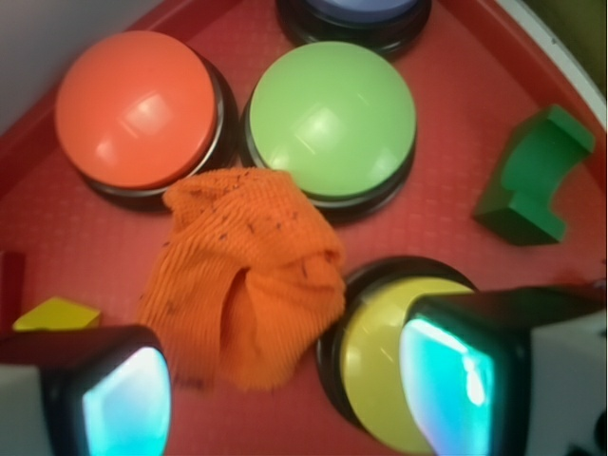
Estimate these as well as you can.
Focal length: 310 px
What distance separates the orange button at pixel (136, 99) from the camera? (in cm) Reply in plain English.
The orange button at pixel (136, 99) sits 12.8cm from the camera.
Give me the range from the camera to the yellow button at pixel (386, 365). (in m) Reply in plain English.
From where the picture was taken, the yellow button at pixel (386, 365) is about 0.122m away.
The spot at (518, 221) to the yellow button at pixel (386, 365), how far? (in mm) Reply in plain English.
The yellow button at pixel (386, 365) lies at a distance from the spot at (518, 221) of about 89mm.
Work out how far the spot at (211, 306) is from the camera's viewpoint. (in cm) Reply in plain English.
The range from the camera to the spot at (211, 306) is 13.0cm.
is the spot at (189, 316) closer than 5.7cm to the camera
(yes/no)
No.
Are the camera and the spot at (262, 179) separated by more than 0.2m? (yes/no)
No.
